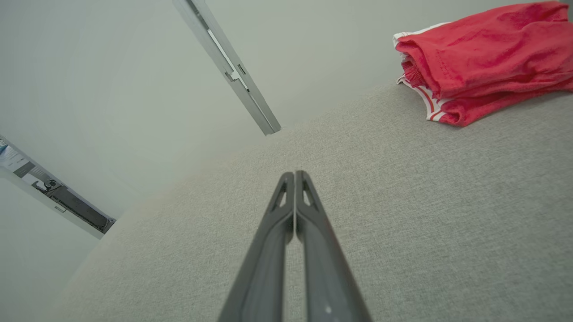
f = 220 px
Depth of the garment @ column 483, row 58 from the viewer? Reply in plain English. Somewhere near 22.3 centimetres.
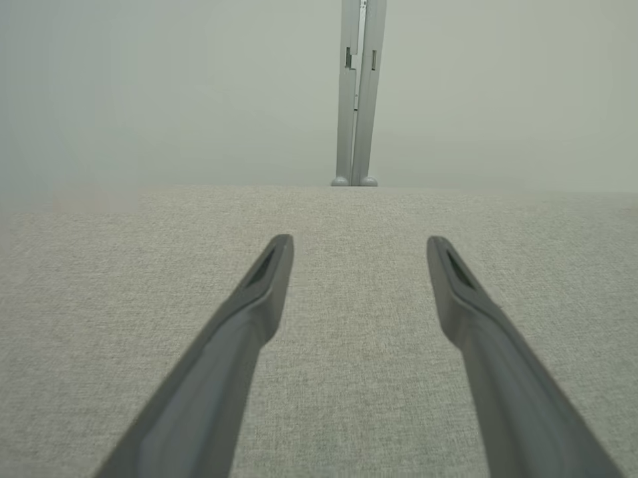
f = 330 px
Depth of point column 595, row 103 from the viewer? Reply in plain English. Somewhere near 65.3 centimetres.
